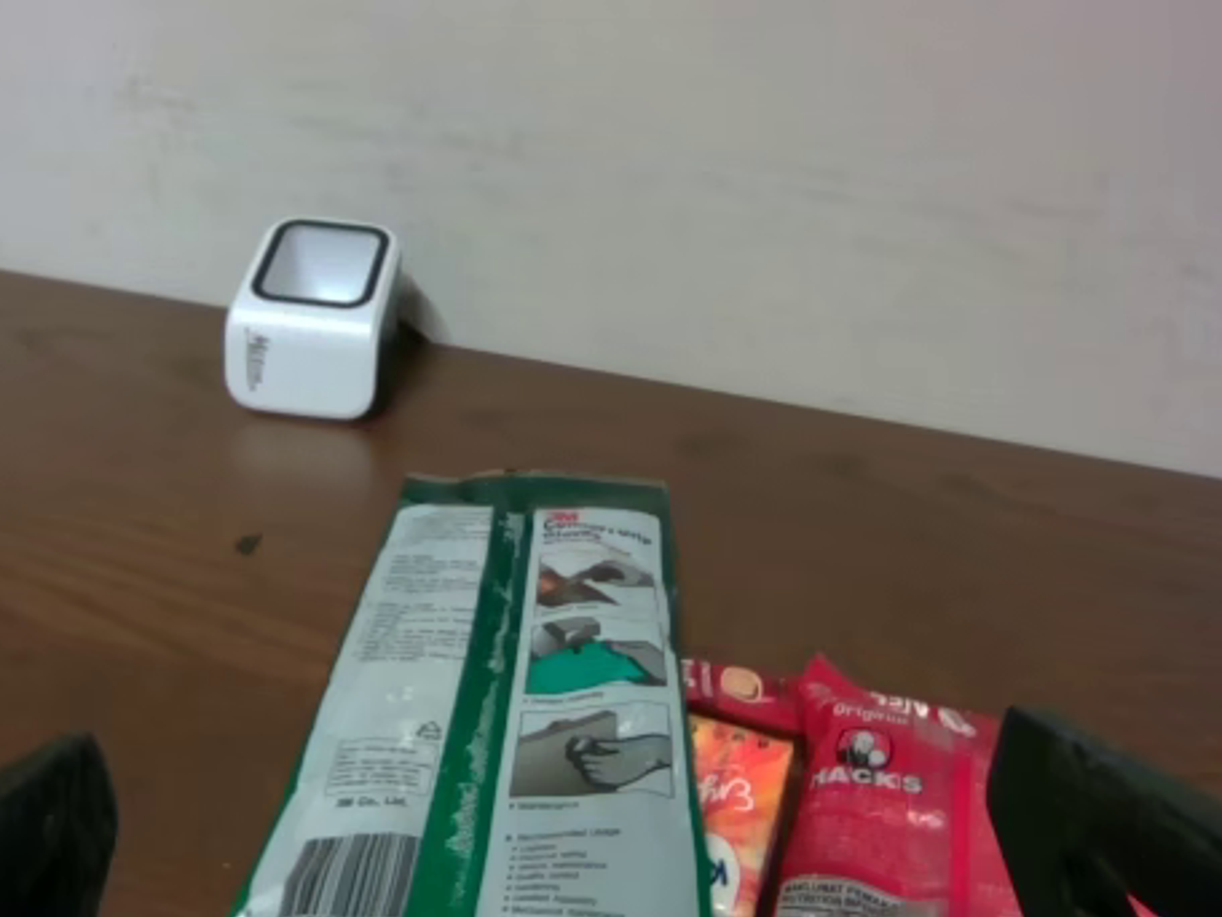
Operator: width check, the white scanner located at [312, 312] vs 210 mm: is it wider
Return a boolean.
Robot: false
